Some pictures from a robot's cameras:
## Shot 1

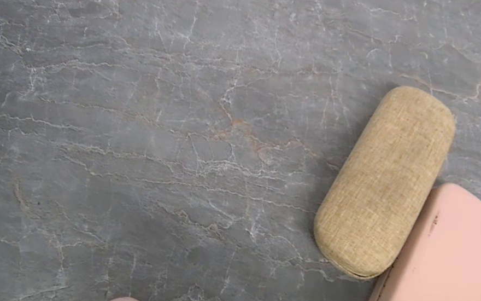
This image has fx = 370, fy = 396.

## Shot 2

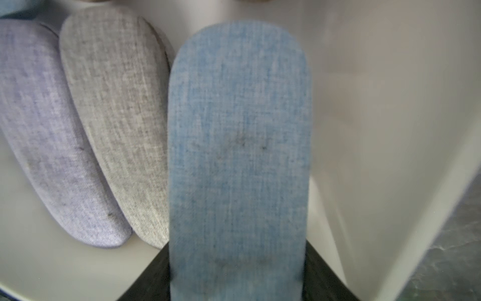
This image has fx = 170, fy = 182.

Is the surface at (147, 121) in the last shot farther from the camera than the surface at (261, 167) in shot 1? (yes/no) No.
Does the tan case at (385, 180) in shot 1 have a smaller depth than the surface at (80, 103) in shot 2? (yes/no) No.
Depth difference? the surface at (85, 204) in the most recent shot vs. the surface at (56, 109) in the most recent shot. 2.4 cm.
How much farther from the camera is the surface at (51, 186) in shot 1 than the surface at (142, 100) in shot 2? 15.4 cm.
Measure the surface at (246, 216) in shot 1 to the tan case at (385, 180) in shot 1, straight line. 10.0 cm.
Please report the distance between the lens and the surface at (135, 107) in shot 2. 8.2 cm.
